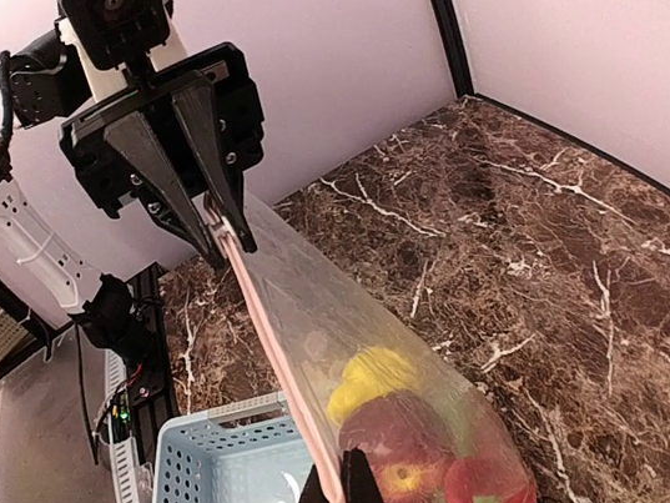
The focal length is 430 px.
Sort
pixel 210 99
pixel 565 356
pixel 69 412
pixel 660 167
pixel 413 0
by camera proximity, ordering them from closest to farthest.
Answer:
pixel 210 99 → pixel 565 356 → pixel 660 167 → pixel 69 412 → pixel 413 0

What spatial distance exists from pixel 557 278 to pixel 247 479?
414mm

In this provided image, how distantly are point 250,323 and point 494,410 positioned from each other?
343mm

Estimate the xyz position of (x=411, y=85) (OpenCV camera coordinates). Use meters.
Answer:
(0.150, -0.328, 0.795)

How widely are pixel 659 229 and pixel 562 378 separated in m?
0.244

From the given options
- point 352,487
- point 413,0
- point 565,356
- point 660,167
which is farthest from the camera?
point 413,0

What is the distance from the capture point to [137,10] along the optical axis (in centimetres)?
13.5

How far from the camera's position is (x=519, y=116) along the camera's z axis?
2.252 feet

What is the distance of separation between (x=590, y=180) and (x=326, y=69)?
1.566 feet

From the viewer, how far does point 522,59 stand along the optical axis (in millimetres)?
634

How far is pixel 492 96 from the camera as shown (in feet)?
2.548

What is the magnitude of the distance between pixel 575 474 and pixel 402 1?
0.777 m

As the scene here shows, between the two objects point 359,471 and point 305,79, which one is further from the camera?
point 305,79

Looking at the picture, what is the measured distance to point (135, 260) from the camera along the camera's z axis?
2.521ft

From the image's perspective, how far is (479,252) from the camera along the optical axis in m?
0.518

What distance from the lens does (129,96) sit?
7.01 inches

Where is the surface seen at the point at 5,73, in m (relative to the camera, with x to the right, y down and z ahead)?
(-0.234, -0.126, 0.222)

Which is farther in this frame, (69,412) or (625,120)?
(69,412)

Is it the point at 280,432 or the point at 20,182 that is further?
the point at 20,182

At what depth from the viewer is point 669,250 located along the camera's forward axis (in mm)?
404

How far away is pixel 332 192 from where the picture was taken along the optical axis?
72.1 cm

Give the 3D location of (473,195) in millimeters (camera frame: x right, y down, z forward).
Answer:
(200, -81, 592)

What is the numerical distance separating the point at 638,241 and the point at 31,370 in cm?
105.9
